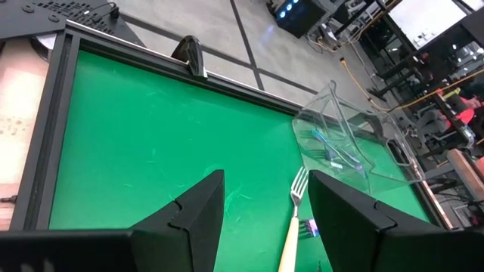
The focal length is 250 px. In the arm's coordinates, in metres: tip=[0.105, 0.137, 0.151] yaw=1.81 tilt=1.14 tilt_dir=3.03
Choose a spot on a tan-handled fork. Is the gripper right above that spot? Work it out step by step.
Tan-handled fork: at (299, 183)
Spot straight below the gripper: (146, 251)
Error right in the picture ~ 0.213 m
Error up in the picture ~ 0.132 m
Picture right, in the arm's axes = (cos(yaw), sin(yaw)) = (cos(1.81), sin(1.81)) = (-0.237, 0.972)
Picture up, in the arm's axes = (-sin(yaw), cos(yaw)) = (-0.972, -0.237)
Move = error right * picture right + error up * picture up = 0.213 * (-0.237, 0.972) + 0.132 * (-0.972, -0.237) = (-0.179, 0.176) m
Goal = tip + move = (0.105, 0.137) + (-0.179, 0.176) = (-0.074, 0.313) m
Length of the move = sqrt((-0.179)**2 + 0.176**2) = 0.251 m
Lined up (within 0.02 m)? 0.251 >= 0.02, so no
